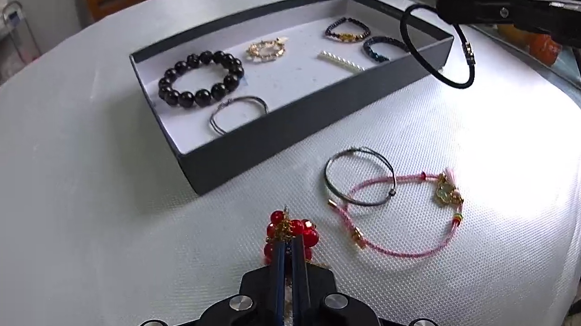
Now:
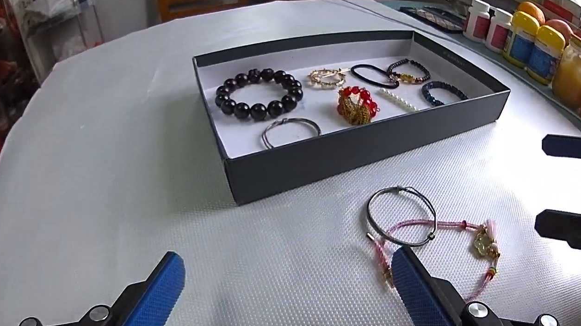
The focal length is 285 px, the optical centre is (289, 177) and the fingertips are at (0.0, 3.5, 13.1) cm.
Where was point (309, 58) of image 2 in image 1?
[245, 33]
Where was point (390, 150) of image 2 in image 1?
[338, 113]
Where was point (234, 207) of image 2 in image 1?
[196, 198]
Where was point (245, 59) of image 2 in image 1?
[182, 46]
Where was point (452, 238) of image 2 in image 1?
[413, 191]
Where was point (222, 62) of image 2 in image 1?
[160, 52]
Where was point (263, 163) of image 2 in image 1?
[216, 150]
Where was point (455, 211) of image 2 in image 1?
[412, 163]
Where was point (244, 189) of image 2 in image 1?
[202, 180]
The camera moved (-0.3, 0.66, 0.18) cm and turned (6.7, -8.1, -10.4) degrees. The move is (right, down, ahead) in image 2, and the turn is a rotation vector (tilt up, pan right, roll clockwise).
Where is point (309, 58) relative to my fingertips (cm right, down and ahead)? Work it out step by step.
Match in image 1: (245, 33)
Lens distortion: too large to triangulate
Estimated depth ≈ 30.6 cm
Right of the camera ≈ 2.3 cm
Down from the camera ≈ -13.6 cm
From the fingertips = (right, down, depth) − fingertips = (2.3, -13.6, 30.6) − (0.0, 3.5, 13.1) = (2.3, -17.1, 17.5) cm
Is that point where the fingertips would close? no
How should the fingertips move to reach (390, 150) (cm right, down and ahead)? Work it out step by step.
Match in image 1: (338, 113)
Lens distortion: small
Without the rotation = (338, 113) rotated by (-6.7, 8.1, 10.4) degrees = (387, 159)
Parallax in y = 159 − 150 = 9 px, too small to triangulate
Estimated depth ≈ 20.3 cm
Right of the camera ≈ 7.5 cm
Down from the camera ≈ -2.0 cm
From the fingertips = (right, down, depth) − fingertips = (7.5, -2.0, 20.3) − (0.0, 3.5, 13.1) = (7.5, -5.5, 7.2) cm
Is that point where the fingertips would close? no
